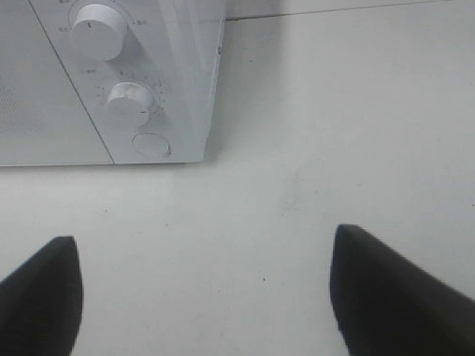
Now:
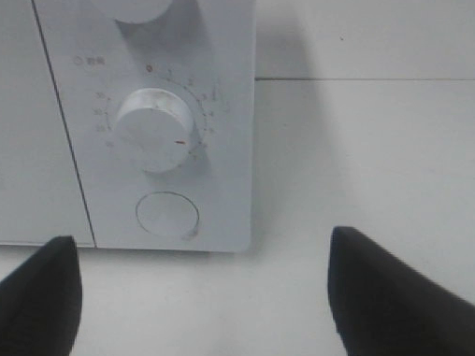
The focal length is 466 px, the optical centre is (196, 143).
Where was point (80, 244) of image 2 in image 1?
[104, 162]
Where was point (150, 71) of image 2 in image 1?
[122, 74]
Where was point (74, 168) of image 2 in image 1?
[92, 123]
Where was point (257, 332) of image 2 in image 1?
[207, 207]
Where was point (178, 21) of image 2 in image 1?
[130, 50]
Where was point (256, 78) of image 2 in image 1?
[236, 18]
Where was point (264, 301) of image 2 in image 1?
[213, 189]
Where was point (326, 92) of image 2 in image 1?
[289, 26]
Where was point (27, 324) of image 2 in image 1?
on the gripper
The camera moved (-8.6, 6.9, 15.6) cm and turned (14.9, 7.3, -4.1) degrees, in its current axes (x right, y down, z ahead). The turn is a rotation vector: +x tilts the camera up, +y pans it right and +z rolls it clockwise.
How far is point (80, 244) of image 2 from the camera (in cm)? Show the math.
Match in image 1: (104, 162)
Lens distortion: small
With the camera's turn undone = (104, 162) rotated by (-14.9, -7.3, 4.1) degrees = (29, 281)
Parallax in x = 29 - 80 = -51 px
Pixels from centre = 29 - 196 = -167 px
Depth = (focal length * move right - pixels from centre * move ahead) / parallax = (466 * (-8.6) - (-167) * 15.6) / (-51) = (-4007.6 - (-2605.2)) / (-51) = -1402.4 / (-51) = 27.5 cm
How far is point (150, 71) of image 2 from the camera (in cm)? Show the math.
Match in image 1: (122, 74)
Lens distortion: small
With the camera's turn undone = (122, 74) rotated by (-14.9, -7.3, 4.1) degrees = (61, 188)
Parallax in y = 188 - 71 = 117 px
Pixels from centre = 188 - 143 = 45 px
Depth = (focal length * move down - pixels from centre * move ahead) / parallax = (466 * 6.9 - 45 * 15.6) / 117 = (3215.4 - 702) / 117 = 2513.4 / 117 = 21.5 cm
